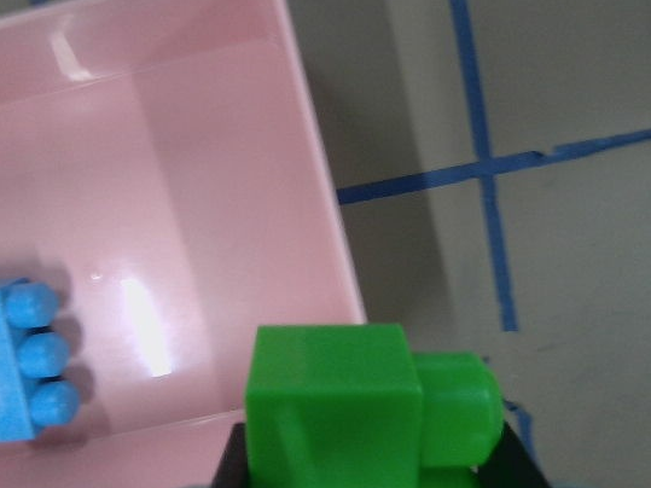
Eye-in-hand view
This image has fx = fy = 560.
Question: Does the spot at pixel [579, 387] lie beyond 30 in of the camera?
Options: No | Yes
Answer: No

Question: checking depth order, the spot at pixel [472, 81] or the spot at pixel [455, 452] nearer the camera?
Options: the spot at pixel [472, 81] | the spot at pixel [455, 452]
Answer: the spot at pixel [455, 452]

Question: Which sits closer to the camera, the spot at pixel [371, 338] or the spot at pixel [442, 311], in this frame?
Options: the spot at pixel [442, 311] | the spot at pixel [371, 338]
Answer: the spot at pixel [371, 338]

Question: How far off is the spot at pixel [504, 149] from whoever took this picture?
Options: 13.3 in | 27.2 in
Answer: 13.3 in

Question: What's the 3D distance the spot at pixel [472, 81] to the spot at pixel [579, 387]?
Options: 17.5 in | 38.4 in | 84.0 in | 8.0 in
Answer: 8.0 in

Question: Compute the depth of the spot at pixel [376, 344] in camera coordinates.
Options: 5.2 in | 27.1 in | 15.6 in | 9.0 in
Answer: 5.2 in

